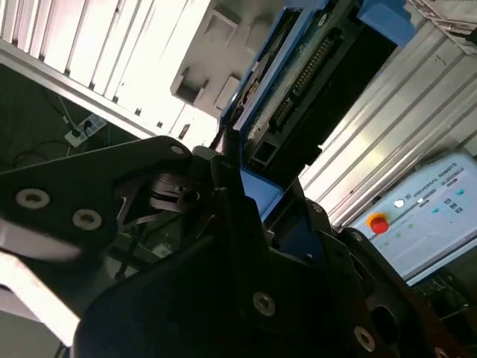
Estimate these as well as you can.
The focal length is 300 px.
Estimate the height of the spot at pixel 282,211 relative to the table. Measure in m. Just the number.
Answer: 0.355
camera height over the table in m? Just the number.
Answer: 0.462
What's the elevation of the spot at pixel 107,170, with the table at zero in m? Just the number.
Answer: 0.392
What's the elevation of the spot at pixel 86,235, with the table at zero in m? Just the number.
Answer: 0.416
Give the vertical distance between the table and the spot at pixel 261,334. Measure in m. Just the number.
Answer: 0.427
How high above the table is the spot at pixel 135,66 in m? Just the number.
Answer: 0.000
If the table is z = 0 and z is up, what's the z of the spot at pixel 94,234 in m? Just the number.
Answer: 0.414
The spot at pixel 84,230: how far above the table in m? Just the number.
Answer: 0.414
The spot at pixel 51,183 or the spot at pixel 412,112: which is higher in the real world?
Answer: spot at pixel 51,183
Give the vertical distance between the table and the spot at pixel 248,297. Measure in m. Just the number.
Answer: 0.421
